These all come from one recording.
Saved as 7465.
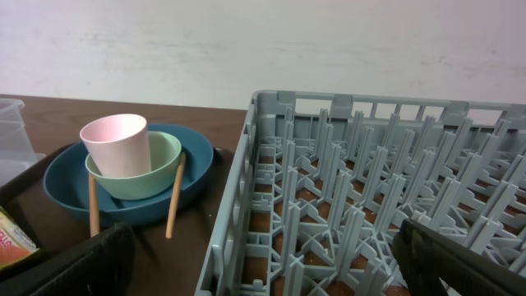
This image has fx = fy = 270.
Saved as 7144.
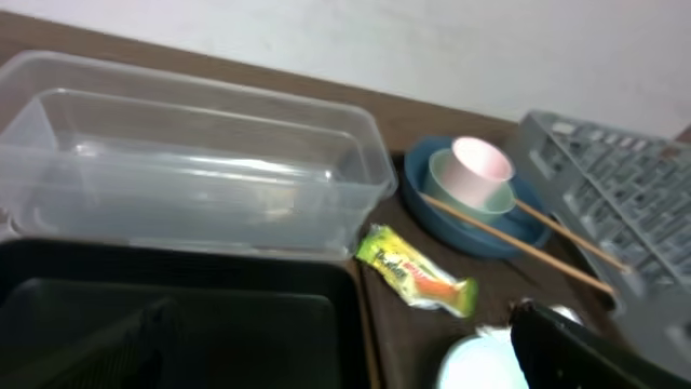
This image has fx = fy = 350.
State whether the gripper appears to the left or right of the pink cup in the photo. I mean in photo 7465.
Right
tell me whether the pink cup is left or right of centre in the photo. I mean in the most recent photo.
Right
